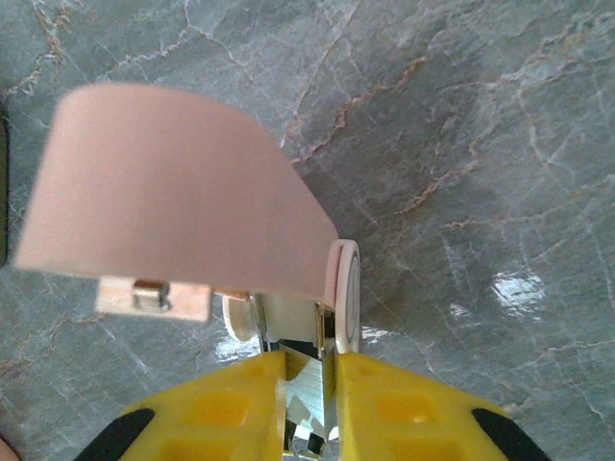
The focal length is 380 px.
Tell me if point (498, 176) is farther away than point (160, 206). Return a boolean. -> True
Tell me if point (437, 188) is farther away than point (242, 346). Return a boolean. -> False
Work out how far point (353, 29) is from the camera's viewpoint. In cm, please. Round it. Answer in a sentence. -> The camera is 8 centimetres from point (353, 29).
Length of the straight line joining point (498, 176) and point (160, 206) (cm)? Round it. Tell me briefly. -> Looks like 7 centimetres.
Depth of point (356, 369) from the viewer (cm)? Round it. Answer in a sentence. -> Point (356, 369) sits about 8 centimetres away.
